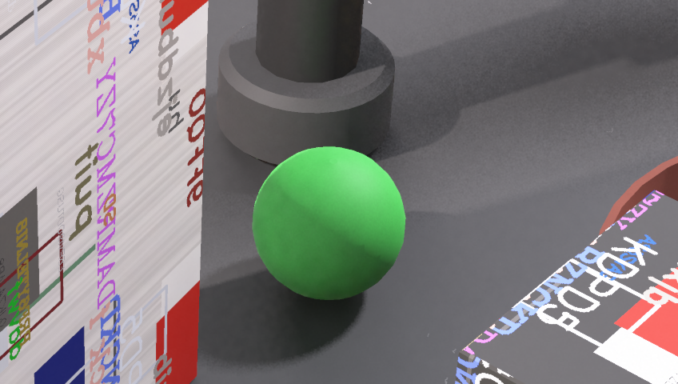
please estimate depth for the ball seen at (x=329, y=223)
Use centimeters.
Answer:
About 80.4 cm
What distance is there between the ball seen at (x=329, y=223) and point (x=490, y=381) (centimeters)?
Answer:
About 22.5 cm
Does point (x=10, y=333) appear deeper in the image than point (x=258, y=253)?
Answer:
No
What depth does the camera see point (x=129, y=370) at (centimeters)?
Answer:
About 74.9 cm
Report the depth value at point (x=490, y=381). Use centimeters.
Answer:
About 58.7 cm
